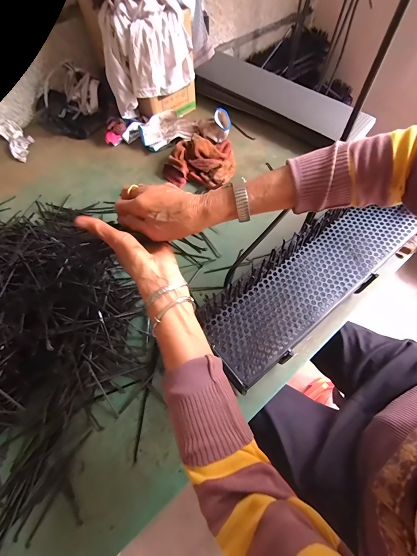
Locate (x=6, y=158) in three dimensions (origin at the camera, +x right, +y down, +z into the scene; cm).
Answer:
(-57.4, -34.1, 74.5)

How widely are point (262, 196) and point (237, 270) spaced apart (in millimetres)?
271

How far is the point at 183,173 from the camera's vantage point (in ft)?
2.240

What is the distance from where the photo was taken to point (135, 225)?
0.348 metres

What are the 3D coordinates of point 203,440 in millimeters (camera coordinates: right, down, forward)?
(-5, 150, 241)

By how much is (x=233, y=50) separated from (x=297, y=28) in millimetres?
278

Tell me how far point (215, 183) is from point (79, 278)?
0.399 m

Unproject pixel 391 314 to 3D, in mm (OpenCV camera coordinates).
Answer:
(819, 164, 1171)

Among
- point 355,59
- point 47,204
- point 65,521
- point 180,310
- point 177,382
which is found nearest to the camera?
point 177,382

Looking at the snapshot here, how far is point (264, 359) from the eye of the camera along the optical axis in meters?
0.393

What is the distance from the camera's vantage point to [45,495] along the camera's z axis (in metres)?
0.381

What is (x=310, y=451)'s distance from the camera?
0.451 metres

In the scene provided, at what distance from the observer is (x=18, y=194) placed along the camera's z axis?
2.261 feet

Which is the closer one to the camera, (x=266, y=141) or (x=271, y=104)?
(x=266, y=141)

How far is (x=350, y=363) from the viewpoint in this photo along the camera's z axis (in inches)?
21.05

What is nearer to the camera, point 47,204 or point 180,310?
point 180,310

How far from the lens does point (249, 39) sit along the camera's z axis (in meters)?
1.178

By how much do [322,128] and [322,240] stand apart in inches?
20.25

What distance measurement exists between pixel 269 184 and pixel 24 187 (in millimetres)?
705

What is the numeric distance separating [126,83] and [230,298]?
0.640 meters

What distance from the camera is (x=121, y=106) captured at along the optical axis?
742 mm

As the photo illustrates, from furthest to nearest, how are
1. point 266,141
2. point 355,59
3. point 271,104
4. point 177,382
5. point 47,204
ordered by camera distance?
point 355,59 > point 271,104 > point 266,141 > point 47,204 > point 177,382
